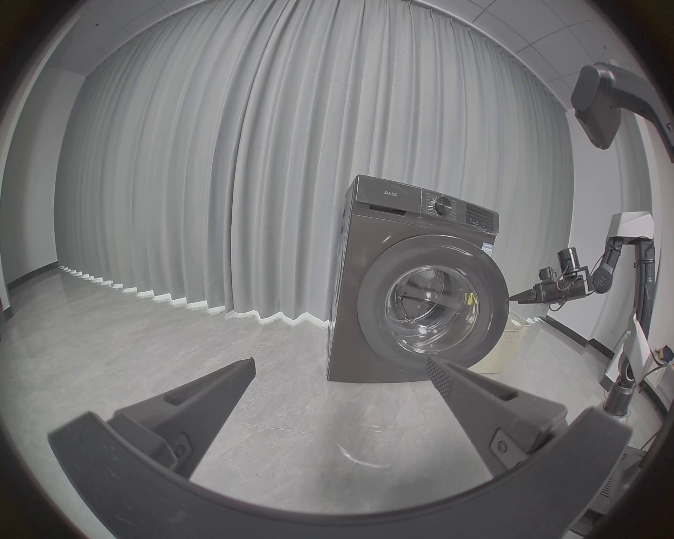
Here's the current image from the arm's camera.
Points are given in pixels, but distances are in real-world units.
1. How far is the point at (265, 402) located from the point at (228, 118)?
approximately 148.9 centimetres
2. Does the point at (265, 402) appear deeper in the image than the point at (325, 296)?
no
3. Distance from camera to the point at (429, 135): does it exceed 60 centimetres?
yes
